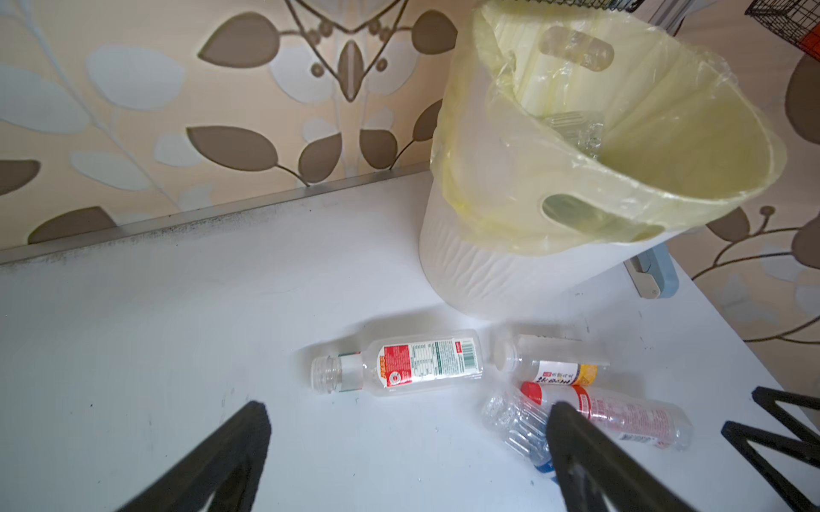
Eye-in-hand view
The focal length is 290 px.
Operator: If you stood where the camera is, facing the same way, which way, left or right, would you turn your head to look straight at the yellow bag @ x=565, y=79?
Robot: Right
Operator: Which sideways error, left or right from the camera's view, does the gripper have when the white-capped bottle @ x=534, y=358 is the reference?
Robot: Left
